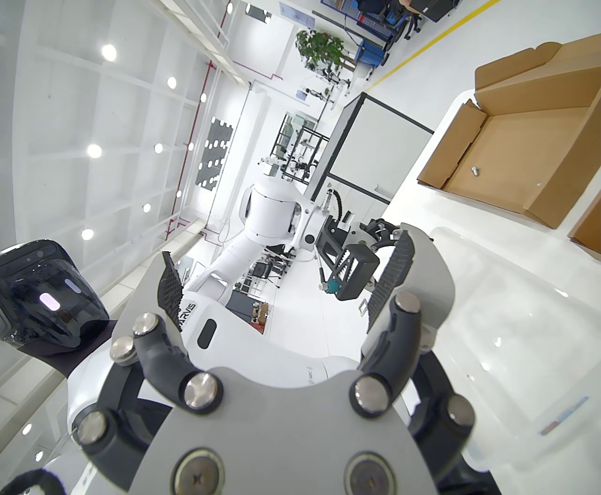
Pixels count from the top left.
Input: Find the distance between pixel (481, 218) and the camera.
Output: 1.4 ft.
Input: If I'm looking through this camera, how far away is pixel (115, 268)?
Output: I'd say 15.0 ft.
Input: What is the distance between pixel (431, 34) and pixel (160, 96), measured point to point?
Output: Somewhere around 14.5 ft.
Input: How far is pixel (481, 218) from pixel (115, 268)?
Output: Somewhere around 19.0 ft.
